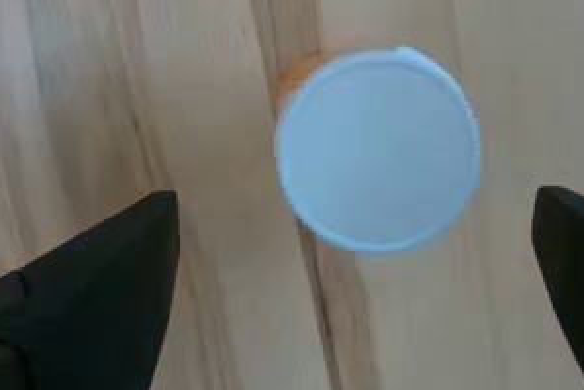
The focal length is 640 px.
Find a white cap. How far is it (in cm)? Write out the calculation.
Position in the image: (377, 138)
Edge pixels: (368, 51), (389, 252)
Size in the image = √((389 - 368)² + (252 - 51)²) = 202 px
Physical size ≈ 2.4 cm
Depth = focal length × physical size / size in the image = 640 × 2.4 / 202 = 7.6 cm
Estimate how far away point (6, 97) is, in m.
0.134
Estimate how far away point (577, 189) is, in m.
0.146
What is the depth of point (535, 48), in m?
0.142
